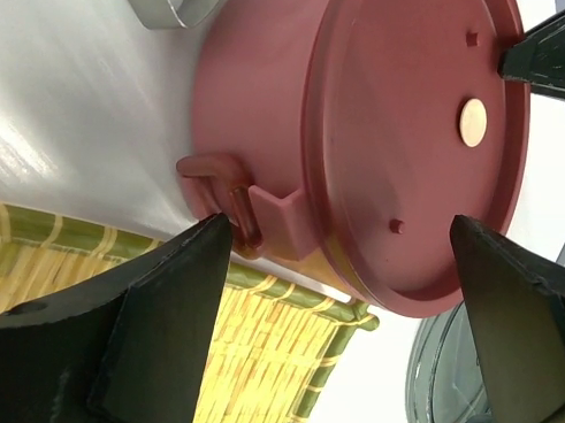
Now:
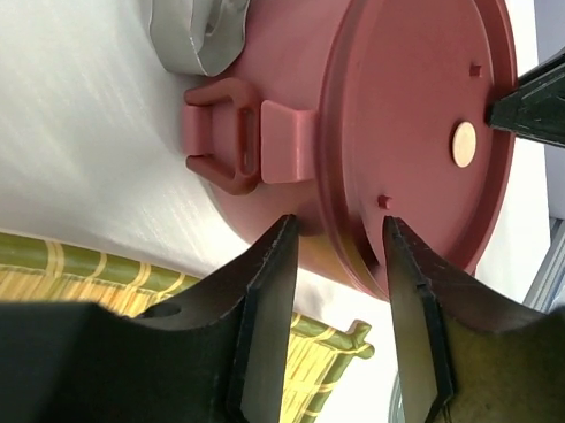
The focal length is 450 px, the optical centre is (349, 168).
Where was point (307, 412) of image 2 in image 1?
[310, 387]
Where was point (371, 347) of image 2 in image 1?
[375, 318]
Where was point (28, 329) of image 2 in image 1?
on the gripper
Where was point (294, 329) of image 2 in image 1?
[288, 299]
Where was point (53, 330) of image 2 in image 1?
on the gripper
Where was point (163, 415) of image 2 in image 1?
on the gripper
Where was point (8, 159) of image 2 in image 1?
out of view
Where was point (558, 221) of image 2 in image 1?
out of view
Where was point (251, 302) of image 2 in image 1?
on the gripper
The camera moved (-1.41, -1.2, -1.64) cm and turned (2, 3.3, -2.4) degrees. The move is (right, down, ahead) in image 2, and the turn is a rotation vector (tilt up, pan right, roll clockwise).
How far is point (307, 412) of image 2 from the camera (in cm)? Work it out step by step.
Match in image 1: (310, 387)
Lens distortion: small
With the camera's turn undone = (310, 387) rotated by (-2, -3.3, 2.4) degrees = (273, 406)
Shift in x = 273 − 307 = -34 px
Pixels from centre = 273 − 349 = -76 px
Depth = (focal length × move right − pixels from centre × move ahead) ÷ shift = (450 × (-1.41) − (-76) × (-1.64)) ÷ (-34) = (-634.5 − 124.64) ÷ (-34) = -759.14 ÷ (-34) = 22.3 cm
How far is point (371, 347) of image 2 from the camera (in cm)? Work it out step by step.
Match in image 1: (375, 318)
Lens distortion: small
With the camera's turn undone = (375, 318) rotated by (-2, -3.3, 2.4) degrees = (343, 336)
Shift in x = 343 − 371 = -28 px
Pixels from centre = 343 − 349 = -6 px
Depth = (focal length × move right − pixels from centre × move ahead) ÷ shift = (450 × (-1.41) − (-6) × (-1.64)) ÷ (-28) = (-634.5 − 9.84) ÷ (-28) = -644.34 ÷ (-28) = 23.0 cm
